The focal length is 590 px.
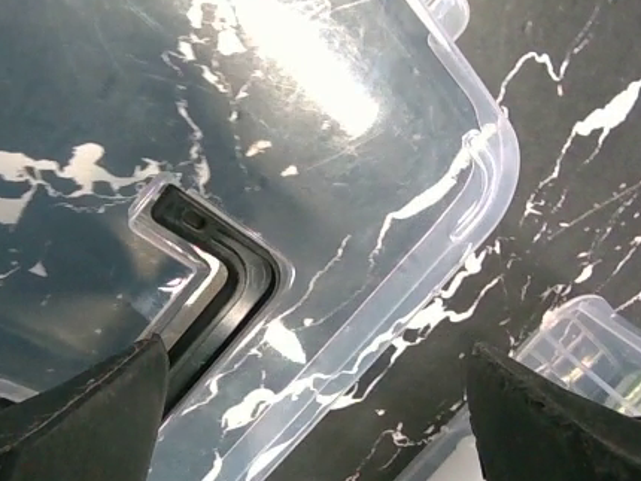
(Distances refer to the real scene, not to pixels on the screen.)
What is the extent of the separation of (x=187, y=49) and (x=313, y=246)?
2.67 inches

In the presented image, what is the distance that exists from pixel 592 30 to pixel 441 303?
0.332 ft

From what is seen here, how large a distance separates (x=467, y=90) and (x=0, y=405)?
16.2cm

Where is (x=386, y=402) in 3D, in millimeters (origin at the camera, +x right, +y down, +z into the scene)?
(26, 64, 225)

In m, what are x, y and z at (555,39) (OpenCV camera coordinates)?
(0.072, -0.061, 0.182)

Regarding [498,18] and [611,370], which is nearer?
[498,18]

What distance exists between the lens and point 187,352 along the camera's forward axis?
0.177m

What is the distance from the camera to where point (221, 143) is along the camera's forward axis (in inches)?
6.05

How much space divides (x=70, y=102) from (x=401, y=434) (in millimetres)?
178

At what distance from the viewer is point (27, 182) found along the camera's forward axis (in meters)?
0.138

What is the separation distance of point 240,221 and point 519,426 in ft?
0.307

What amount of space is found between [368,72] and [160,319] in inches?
3.60

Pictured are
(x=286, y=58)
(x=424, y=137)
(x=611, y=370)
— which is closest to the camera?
(x=286, y=58)

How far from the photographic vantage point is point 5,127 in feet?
0.431

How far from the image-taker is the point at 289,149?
0.531ft

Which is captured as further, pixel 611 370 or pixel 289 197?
pixel 611 370

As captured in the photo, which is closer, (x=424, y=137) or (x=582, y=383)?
(x=424, y=137)

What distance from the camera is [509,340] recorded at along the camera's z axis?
23.8 centimetres

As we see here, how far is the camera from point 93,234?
0.150 metres

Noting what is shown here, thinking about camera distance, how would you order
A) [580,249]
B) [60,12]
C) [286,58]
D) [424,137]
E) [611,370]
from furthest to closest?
[580,249] > [611,370] > [424,137] > [286,58] > [60,12]

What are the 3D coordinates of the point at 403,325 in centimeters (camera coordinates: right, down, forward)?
(3.0, 3.1, 21.0)

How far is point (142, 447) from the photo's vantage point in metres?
0.126

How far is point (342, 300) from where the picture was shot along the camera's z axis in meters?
0.193
